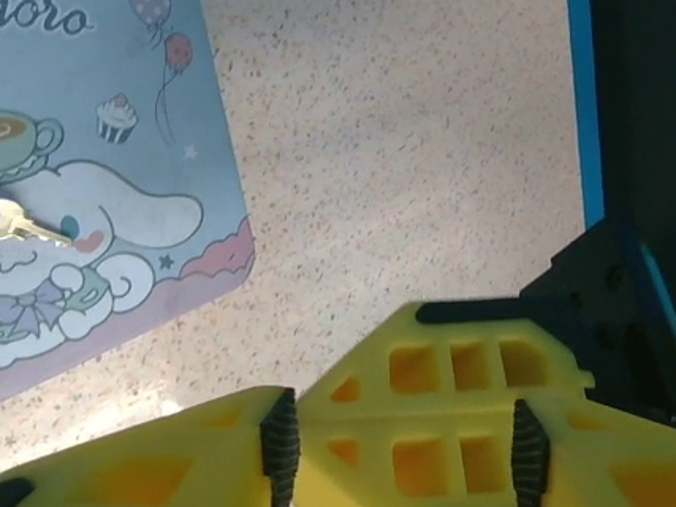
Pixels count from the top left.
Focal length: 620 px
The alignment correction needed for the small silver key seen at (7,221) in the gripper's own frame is 0.122 metres left and 0.021 metres down.
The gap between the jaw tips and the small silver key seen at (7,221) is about 0.155 metres.
